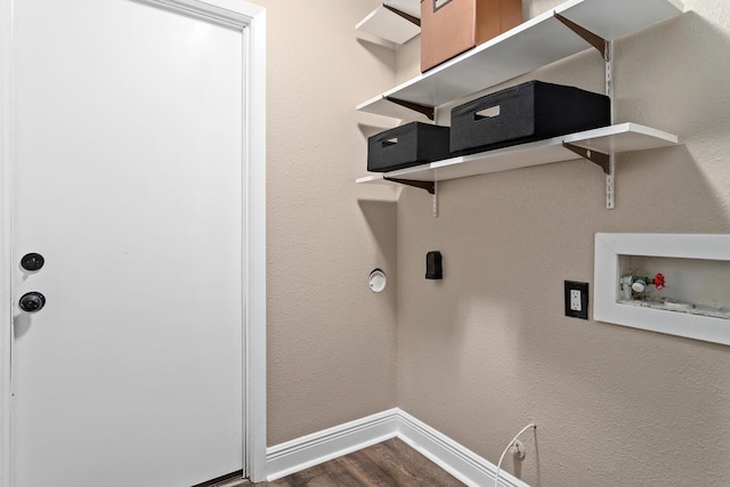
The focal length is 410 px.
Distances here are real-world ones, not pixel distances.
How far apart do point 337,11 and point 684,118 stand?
60.9 inches

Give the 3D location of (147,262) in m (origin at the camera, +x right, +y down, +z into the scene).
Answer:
(-0.85, 0.08, 1.62)

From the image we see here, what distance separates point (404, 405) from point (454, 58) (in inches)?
66.4

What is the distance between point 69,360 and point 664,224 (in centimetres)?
200

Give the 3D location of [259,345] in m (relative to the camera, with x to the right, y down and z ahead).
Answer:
(-0.46, 0.44, 1.79)

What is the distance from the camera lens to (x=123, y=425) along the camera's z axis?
5.18ft

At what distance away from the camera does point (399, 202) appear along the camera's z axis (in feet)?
7.25

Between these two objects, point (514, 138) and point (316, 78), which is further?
point (316, 78)

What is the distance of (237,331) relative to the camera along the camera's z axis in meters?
1.82

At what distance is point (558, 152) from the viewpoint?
1307mm

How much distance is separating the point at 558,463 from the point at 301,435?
1.09 meters

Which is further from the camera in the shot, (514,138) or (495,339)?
(495,339)

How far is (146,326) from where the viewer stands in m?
1.62

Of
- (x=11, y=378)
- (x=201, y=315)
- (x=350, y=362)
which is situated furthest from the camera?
(x=350, y=362)

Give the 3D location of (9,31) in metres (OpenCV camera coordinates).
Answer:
(-1.18, -0.70, 1.37)

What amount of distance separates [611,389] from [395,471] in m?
1.02

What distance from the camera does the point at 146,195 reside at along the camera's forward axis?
1.61m

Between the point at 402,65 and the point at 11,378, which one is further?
the point at 402,65

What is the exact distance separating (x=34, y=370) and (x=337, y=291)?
1189 millimetres

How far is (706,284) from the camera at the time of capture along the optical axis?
1.12 meters

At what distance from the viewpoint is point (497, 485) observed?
1.65 m

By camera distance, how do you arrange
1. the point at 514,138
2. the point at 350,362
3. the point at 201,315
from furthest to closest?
the point at 350,362 → the point at 201,315 → the point at 514,138

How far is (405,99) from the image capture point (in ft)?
6.17
